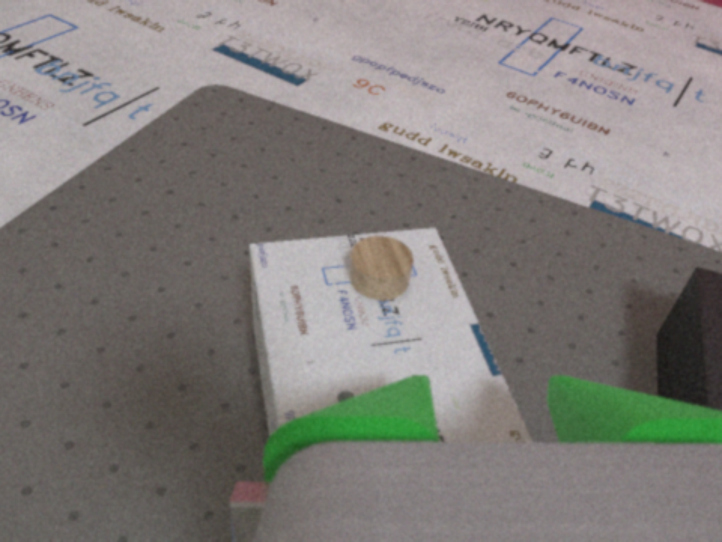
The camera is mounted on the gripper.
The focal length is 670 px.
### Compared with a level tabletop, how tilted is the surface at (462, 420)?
About 0°.

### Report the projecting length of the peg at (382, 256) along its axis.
About 0.4 inches.

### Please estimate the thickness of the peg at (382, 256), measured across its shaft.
About 0.7 inches.

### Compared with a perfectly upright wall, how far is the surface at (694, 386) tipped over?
About 0°.

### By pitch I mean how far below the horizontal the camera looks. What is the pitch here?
About 44°.

